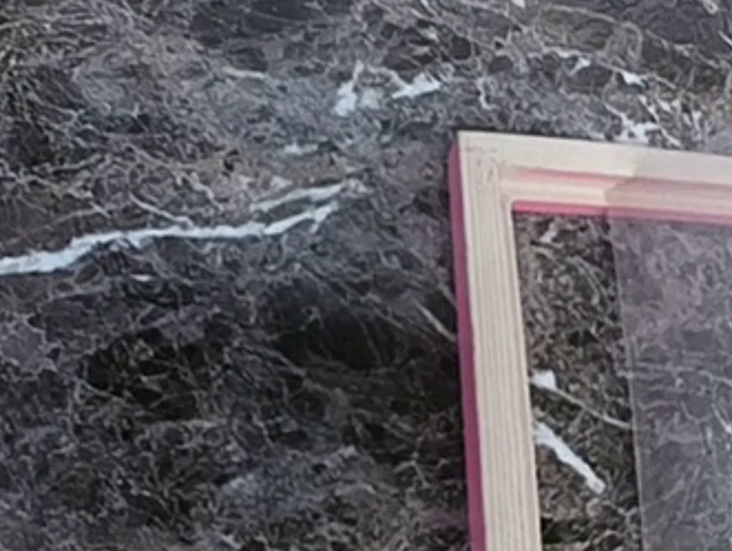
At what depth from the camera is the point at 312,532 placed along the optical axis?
8.61 inches

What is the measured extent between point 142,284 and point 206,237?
27 mm

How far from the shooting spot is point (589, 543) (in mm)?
223

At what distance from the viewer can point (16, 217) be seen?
252 millimetres

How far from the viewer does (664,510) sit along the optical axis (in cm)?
22.9

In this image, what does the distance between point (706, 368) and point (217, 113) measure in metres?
0.202

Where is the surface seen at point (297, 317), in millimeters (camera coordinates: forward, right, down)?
(247, -22, 14)

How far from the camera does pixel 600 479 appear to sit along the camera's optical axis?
23.3cm

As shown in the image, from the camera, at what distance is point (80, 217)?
255 millimetres

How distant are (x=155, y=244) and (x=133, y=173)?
3.1 centimetres

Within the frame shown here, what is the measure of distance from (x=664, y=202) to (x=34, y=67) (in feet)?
0.828

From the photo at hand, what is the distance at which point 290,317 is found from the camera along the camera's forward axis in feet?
0.809

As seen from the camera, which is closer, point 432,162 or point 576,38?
point 432,162

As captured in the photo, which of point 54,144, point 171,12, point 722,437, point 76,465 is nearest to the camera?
point 76,465

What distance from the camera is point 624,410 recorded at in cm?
24.3

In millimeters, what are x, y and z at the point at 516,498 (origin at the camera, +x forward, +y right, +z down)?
(219, 45, 67)

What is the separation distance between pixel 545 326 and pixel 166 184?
14.1cm

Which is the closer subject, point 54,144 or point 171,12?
point 54,144

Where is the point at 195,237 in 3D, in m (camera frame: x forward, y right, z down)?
(0.255, -0.058, -0.013)

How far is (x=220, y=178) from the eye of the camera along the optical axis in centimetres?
26.6

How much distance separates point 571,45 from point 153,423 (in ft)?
0.748

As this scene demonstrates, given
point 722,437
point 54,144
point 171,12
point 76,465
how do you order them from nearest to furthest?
point 76,465
point 722,437
point 54,144
point 171,12

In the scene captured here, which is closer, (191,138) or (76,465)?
(76,465)
